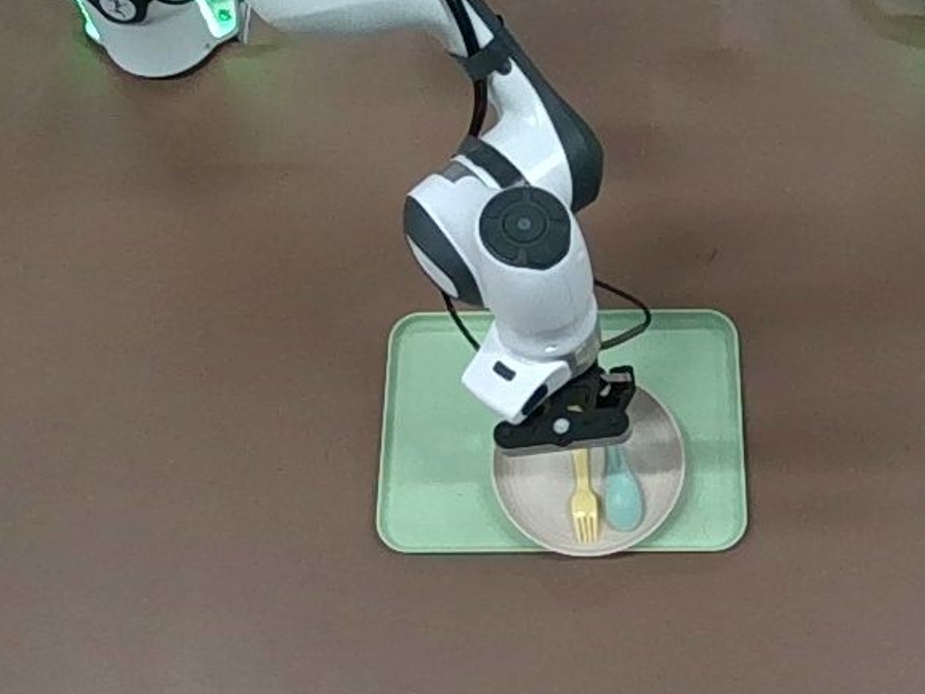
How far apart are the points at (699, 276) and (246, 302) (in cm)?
51.4
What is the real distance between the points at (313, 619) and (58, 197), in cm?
60.1
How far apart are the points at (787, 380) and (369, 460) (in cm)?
45.8
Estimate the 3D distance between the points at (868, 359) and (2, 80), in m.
1.101
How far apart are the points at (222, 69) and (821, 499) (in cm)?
88.6
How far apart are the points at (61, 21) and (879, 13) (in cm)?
102.5
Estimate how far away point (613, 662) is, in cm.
104.6
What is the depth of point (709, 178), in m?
1.241
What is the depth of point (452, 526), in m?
1.095
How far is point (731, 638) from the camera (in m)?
1.050
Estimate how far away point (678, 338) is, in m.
1.166
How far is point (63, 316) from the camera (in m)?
1.197
